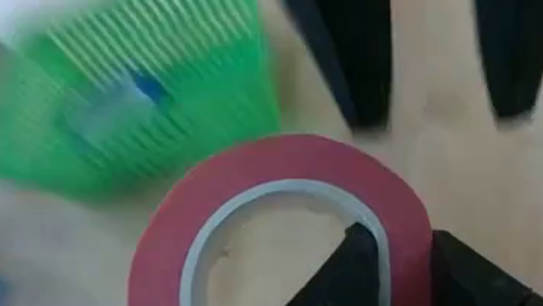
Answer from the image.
Roughly how far is the spot at (462,108) from the spot at (363,212) in the actual scene, in inches? Number only.

6

Figure out whether the spot at (127,137) or the spot at (363,212) is nearer the camera.

spot at (363,212)

Given the spot at (31,208) and the spot at (462,108), return the one closer to the camera.

spot at (462,108)

Does the spot at (398,32) appear deeper in the image than the spot at (430,174)?

yes

I want to know how far the spot at (283,108) is from the spot at (127,137). (in inches) Number only.

3

Give the 3D distance separating the spot at (31,208) and the spot at (398,32). (in inches) Number only.

9

The spot at (283,108) closer than 5 inches to the lens?

no

